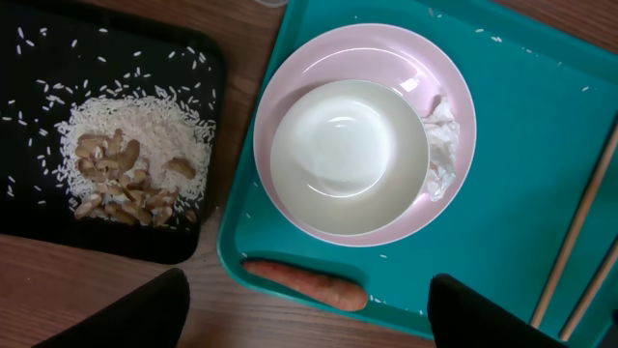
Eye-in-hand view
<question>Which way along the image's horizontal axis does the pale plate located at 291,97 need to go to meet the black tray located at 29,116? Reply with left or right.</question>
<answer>left</answer>
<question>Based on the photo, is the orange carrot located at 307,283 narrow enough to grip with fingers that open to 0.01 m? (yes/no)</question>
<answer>no</answer>
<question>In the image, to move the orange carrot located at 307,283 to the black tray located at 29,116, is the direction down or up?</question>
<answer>up</answer>
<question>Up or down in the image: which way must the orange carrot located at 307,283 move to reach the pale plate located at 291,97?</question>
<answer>up</answer>
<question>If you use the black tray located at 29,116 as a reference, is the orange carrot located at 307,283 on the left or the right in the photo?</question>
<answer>right</answer>
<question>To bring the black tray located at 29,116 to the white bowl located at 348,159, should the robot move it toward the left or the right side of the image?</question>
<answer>right</answer>
